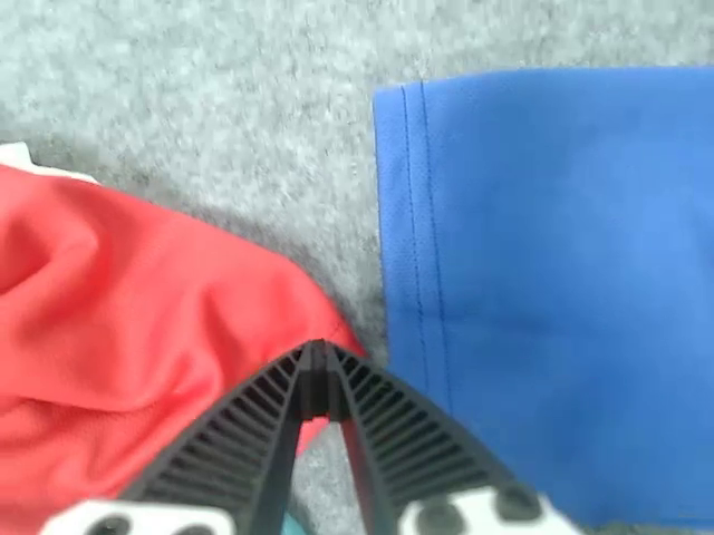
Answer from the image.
**Which one's further back, point column 311, row 369 or the blue shirt at column 557, row 278?**
The blue shirt at column 557, row 278

**Between the blue shirt at column 557, row 278 and the crumpled red shirt at column 134, row 323, what's the distance? Round it.**
13 cm

**Along the viewing direction, how far away is point column 610, row 197? Round it.**
17 cm

**what depth is the crumpled red shirt at column 134, row 323 at
Round it.**
15 cm

**I'd like to know the distance between point column 610, row 197 and point column 446, row 222. Round it.**
5 cm

